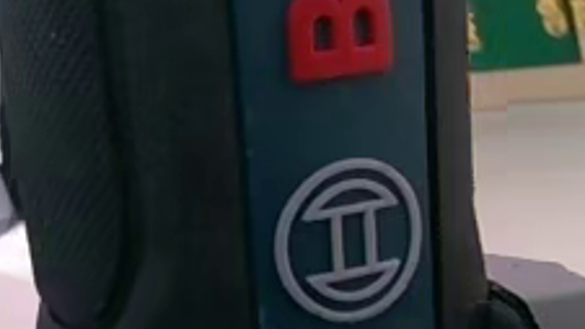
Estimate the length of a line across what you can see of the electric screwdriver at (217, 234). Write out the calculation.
True span: about 3.3 cm
Opposite edges: (31, 244), (473, 222)
Span in pixels = sqrt((473 - 31)^2 + (244 - 222)^2) = 443 px
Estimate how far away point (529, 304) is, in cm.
7.8
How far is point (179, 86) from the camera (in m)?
0.07
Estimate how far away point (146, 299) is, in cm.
7.1
